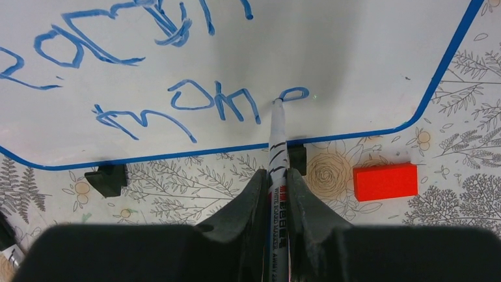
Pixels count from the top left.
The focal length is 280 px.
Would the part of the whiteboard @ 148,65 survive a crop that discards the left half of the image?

No.

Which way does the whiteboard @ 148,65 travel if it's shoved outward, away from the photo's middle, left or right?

Left.

